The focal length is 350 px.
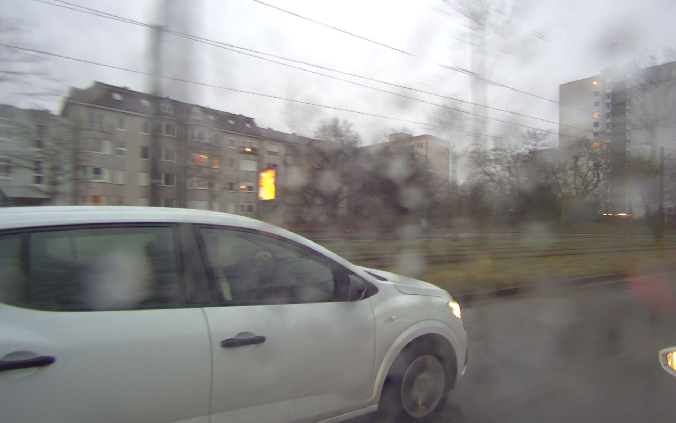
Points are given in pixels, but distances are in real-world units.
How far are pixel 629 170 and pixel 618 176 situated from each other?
0.92 metres

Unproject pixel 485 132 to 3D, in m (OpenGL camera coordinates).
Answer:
(3.33, 1.81, -7.98)

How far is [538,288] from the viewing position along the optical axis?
7.21 metres

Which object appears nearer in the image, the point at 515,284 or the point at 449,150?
the point at 515,284

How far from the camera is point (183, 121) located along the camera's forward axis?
470 centimetres

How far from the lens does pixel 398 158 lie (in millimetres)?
35919

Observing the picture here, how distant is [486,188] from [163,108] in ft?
21.8

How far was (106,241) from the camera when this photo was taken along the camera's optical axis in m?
1.70

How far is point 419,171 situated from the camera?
4011cm

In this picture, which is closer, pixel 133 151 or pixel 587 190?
pixel 133 151

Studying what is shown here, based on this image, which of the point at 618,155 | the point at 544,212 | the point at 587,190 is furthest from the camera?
the point at 587,190

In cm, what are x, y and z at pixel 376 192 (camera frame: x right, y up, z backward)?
(419, 242, -3999)

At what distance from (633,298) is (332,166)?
30.2 m

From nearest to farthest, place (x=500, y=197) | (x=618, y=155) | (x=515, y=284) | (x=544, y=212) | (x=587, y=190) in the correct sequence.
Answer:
(x=515, y=284), (x=500, y=197), (x=618, y=155), (x=544, y=212), (x=587, y=190)

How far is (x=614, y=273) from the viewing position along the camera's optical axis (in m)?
8.90

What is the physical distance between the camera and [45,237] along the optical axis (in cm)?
161

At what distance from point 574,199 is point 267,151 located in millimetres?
45315

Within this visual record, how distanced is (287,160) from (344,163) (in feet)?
60.9

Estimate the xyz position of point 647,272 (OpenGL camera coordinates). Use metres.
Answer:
(8.64, -1.58, -9.75)

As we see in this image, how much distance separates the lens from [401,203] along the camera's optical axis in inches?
1778

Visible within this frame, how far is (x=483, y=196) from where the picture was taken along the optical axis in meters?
8.01

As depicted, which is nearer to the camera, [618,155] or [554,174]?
[554,174]

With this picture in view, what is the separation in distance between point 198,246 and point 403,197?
4098cm
